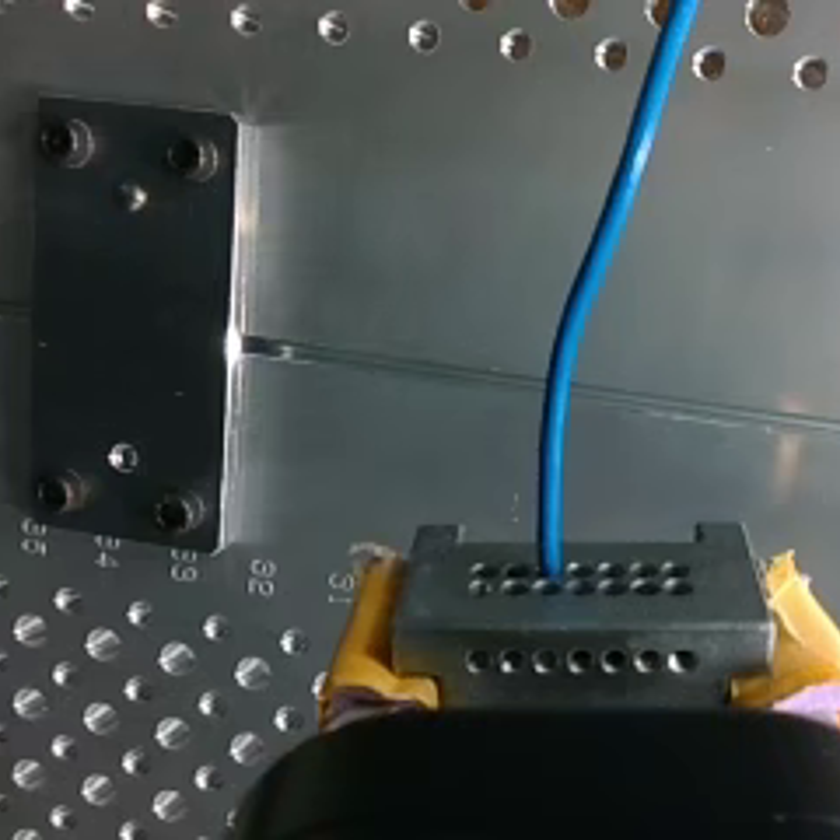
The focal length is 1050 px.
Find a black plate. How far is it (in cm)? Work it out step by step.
Position in the image: (134, 323)
Edges: (119, 536), (139, 106)
Span in pixels = √((139 - 119)² + (536 - 106)²) = 430 px
True span ≈ 9.9 cm
Distance = focal length × true span / span in pixels = 1050 × 9.9 / 430 = 24.2 cm
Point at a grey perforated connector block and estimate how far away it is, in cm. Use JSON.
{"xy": [586, 607], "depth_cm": 11.6}
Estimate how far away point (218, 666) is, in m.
0.259
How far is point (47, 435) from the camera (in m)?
0.251
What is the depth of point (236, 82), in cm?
23.1
